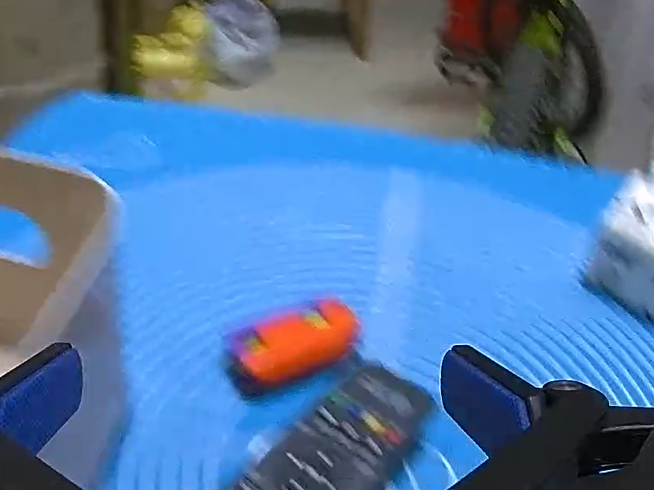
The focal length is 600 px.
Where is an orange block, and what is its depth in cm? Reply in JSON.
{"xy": [292, 345], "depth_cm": 30.2}
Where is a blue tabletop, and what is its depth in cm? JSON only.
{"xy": [435, 229], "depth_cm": 42.1}
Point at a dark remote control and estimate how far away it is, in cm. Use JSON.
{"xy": [331, 445], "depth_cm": 25.1}
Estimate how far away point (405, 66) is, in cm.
193.5
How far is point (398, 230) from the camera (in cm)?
41.8
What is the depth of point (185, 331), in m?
0.335
